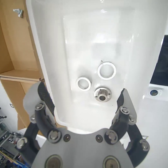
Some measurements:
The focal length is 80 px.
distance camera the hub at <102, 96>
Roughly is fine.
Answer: 238 mm.
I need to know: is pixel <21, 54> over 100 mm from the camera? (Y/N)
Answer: Y.
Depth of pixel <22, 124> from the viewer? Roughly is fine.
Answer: 429 mm.
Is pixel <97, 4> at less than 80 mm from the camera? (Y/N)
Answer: N.
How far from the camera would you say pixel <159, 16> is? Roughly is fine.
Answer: 140 mm.
